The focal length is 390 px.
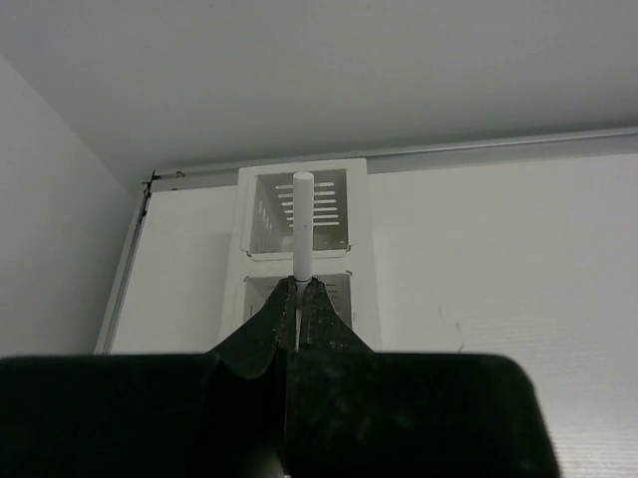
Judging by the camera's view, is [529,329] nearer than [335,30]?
Yes

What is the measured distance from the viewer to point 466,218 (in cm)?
42.4

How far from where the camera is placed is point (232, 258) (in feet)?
0.94

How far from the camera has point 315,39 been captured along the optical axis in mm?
404

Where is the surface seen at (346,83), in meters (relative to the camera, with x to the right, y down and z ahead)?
(0.027, -0.180, 0.448)

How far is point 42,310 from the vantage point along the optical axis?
448mm

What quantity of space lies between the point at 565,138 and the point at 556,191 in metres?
0.09

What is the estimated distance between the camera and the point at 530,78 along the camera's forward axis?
439mm

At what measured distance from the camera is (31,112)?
453mm

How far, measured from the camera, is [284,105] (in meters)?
0.47

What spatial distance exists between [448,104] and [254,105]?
23.4 centimetres

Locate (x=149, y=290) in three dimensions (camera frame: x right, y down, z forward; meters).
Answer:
(-0.194, 0.057, 0.434)

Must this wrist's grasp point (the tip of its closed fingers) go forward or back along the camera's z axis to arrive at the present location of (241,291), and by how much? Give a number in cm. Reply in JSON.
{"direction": "forward", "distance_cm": 12.4}

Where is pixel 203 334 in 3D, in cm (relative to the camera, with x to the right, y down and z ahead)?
(-12.2, 9.7, 39.9)

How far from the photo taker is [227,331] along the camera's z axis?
0.26m

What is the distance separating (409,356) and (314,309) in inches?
3.05

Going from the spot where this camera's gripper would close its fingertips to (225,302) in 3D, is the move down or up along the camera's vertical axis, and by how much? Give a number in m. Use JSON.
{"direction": "down", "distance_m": 0.025}

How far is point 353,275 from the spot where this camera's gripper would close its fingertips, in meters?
0.12

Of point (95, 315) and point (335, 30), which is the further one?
point (95, 315)

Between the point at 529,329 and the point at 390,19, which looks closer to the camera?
the point at 529,329

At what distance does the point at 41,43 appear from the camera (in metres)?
0.41

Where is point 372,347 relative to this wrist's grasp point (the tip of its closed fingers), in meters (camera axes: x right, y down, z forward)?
(0.038, 0.049, 0.094)

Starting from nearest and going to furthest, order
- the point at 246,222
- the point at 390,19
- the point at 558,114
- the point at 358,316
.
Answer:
the point at 358,316
the point at 246,222
the point at 390,19
the point at 558,114

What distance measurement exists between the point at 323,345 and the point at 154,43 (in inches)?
17.13

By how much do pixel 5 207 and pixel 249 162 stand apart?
0.902ft

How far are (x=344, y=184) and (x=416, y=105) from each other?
0.674ft

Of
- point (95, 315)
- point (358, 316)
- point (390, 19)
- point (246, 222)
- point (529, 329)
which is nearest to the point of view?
point (358, 316)
